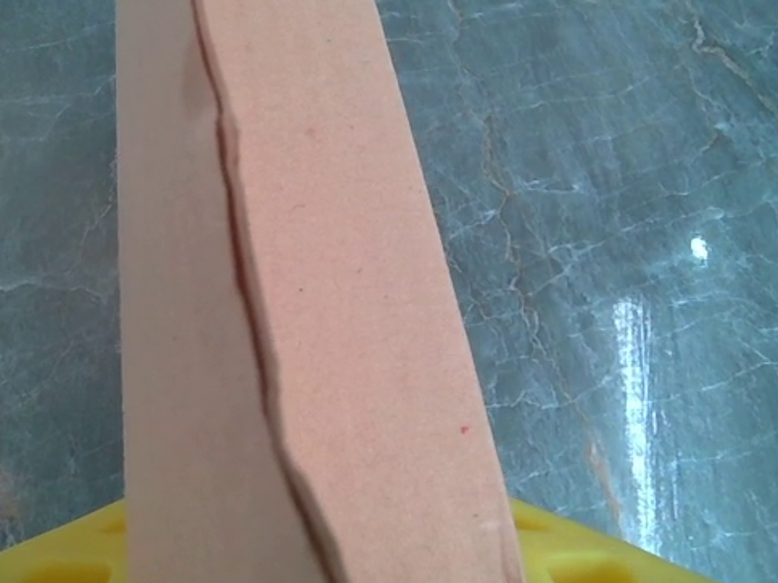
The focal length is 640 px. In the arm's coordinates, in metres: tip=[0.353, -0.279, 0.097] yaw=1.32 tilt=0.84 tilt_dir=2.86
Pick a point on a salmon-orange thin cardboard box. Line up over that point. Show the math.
Salmon-orange thin cardboard box: at (347, 327)
Where the gripper would land: (320, 527)
Offset right in the image ≈ 0.002 m
Offset up in the image ≈ 0.017 m
Image right, in the arm's axes = (cos(yaw), sin(yaw)) = (cos(1.32), sin(1.32)) = (0.248, 0.969)
Image up, in the arm's axes = (-sin(yaw), cos(yaw)) = (-0.969, 0.248)
Move = offset right × image right + offset up × image up = 0.002 × (0.248, 0.969) + 0.017 × (-0.969, 0.248) = (-0.016, 0.006) m
New position = tip + move = (0.353, -0.279) + (-0.016, 0.006) = (0.337, -0.273) m
Length of the move = √((-0.016)² + 0.006²) = 0.017 m
Lined up before the move (within 0.02 m)? 0.017 < 0.02, so yes
